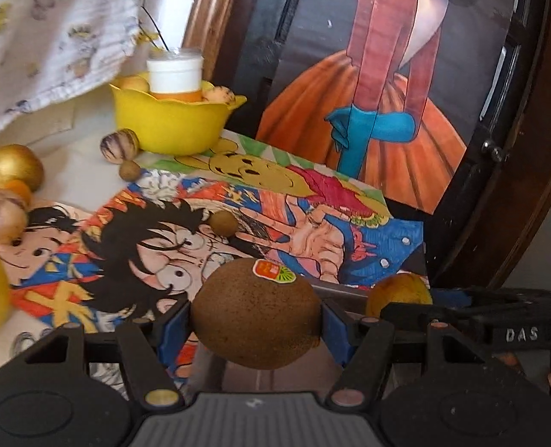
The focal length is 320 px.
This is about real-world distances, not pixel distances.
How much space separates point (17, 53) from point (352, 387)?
387mm

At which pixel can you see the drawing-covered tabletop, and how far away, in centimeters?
(68,262), 21.8 centimeters

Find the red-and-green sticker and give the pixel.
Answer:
[273, 271]

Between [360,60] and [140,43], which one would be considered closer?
[140,43]

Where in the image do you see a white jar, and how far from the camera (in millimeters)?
[174,72], 396 millimeters

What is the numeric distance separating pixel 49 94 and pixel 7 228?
0.618 feet

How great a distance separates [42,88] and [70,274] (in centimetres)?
23.5

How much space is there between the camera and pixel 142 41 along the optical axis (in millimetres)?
403

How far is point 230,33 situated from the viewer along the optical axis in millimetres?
649

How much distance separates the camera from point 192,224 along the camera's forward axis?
32.8 cm

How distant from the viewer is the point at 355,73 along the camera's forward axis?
29.12 inches

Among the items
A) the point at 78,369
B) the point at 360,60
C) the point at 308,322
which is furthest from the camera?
the point at 360,60

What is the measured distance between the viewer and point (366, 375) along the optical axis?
6.8cm

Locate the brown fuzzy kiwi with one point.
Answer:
(256, 313)

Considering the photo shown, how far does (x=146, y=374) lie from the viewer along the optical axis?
0.065m

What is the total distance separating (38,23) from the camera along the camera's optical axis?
22.0 cm

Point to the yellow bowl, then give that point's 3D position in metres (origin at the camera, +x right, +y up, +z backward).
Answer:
[171, 121], at (-0.138, 0.139, -0.397)

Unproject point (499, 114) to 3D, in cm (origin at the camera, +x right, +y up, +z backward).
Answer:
(69.7, 33.7, -75.7)

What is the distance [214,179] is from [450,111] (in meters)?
0.731

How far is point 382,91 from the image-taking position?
2.488 feet

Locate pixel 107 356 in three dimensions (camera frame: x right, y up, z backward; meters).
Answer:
(-0.052, -0.042, -0.083)

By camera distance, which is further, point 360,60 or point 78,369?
point 360,60
